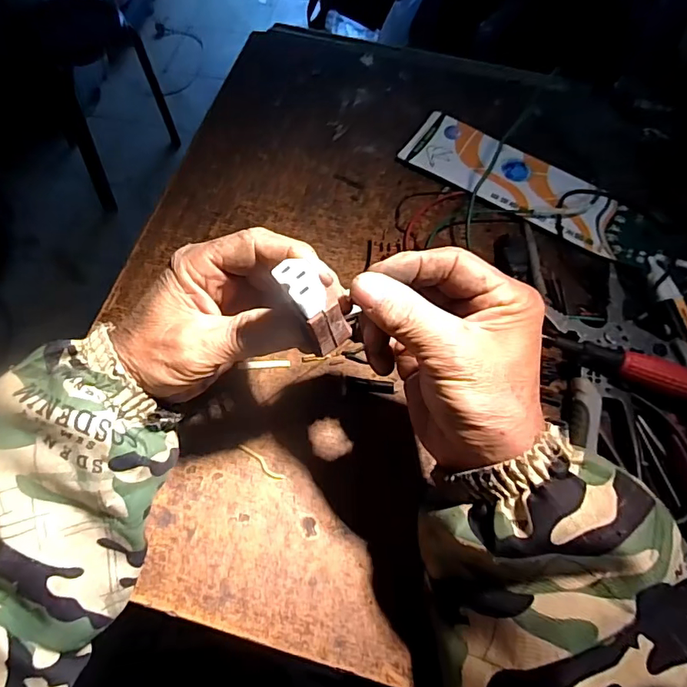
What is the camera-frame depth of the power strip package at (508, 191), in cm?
47.6
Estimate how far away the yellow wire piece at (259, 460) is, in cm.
34.7
